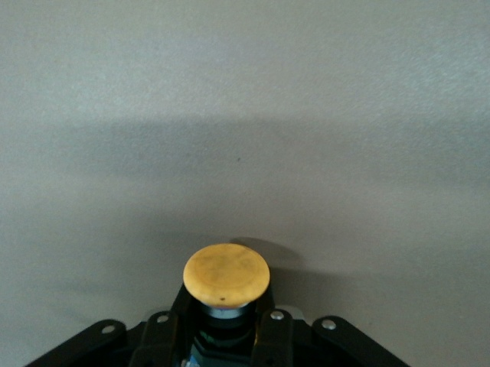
measured depth of the orange cap at (225, 275):
13 centimetres.
width of the orange cap at (225, 275):
4 centimetres.
